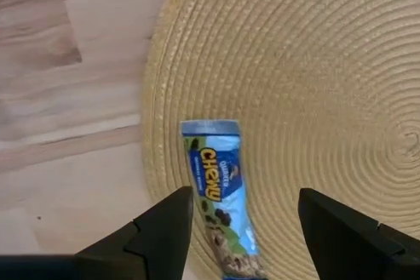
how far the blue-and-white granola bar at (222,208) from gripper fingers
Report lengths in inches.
3.2 in
